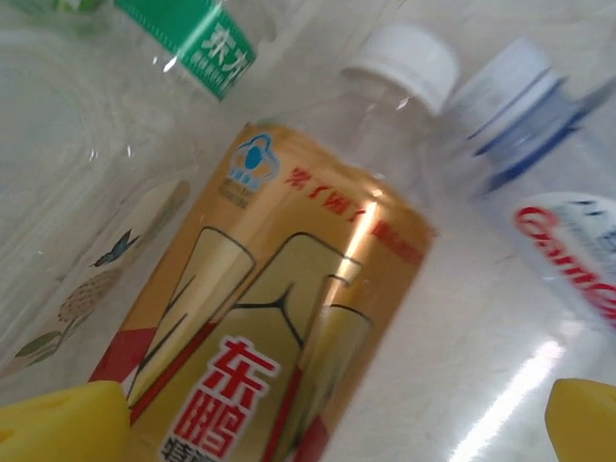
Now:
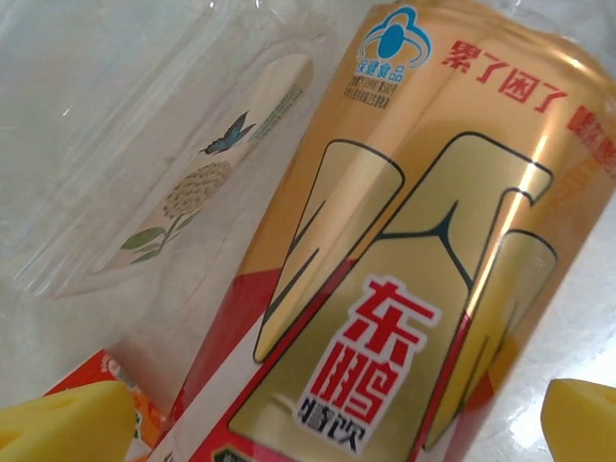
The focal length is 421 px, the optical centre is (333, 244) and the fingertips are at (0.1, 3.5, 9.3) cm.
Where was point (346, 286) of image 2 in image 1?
[206, 344]
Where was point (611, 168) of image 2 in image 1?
[409, 258]
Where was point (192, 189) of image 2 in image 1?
[85, 295]
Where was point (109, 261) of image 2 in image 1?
[5, 368]
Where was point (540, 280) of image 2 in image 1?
[358, 341]
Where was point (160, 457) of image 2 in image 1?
out of view
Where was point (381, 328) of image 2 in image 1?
[233, 378]
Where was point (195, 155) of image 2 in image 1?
[85, 269]
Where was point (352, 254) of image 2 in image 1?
[213, 319]
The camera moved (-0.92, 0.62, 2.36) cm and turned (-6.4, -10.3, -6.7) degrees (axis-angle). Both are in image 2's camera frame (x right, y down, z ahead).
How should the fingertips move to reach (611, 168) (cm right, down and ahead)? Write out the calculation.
Match in image 1: (409, 258)
Lens distortion: small
With the camera's turn undone = (409, 258) rotated by (6.4, 10.3, 6.7) degrees = (491, 224)
Shift in x = 491 - 611 = -120 px
Pixels from centre = 491 - 333 = 158 px
Depth = (focal length * move right - pixels from centre * move ahead) / shift = (421 * (-0.92) - 158 * 2.36) / (-120) = (-387.32 - 372.88) / (-120) = -760.2 / (-120) = 6.3 cm
Right of the camera = (x - centre x) * depth / focal length = (611 - 333) * 6.3 / 421 = 4.2 cm
Down from the camera = (y - centre y) * depth / focal length = (168 - 244) * 6.3 / 421 = -1.1 cm
Offset = (right, down, depth) - fingertips = (4.2, -1.1, 6.3) - (0.1, 3.5, 9.3) = (4.1, -4.6, -3.0) cm
Between the fingers? no
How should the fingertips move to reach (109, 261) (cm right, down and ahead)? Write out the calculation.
Match in image 1: (5, 368)
Lens distortion: small
With the camera's turn undone = (5, 368) rotated by (6.4, 10.3, 6.7) degrees = (110, 278)
Shift in y = 278 - 261 = 17 px
Pixels from centre = 278 - 244 = 34 px
Depth = (focal length * move down - pixels from centre * move ahead) / shift = (421 * 0.62 - 34 * 2.36) / 17 = (261.02 - 80.24) / 17 = 180.78 / 17 = 10.6 cm
Right of the camera = (x - centre x) * depth / focal length = (109 - 333) * 10.6 / 421 = -5.6 cm
Down from the camera = (y - centre y) * depth / focal length = (261 - 244) * 10.6 / 421 = 0.4 cm
Offset = (right, down, depth) - fingertips = (-5.6, 0.4, 10.6) - (0.1, 3.5, 9.3) = (-5.7, -3.1, 1.3) cm
Between the fingers? no
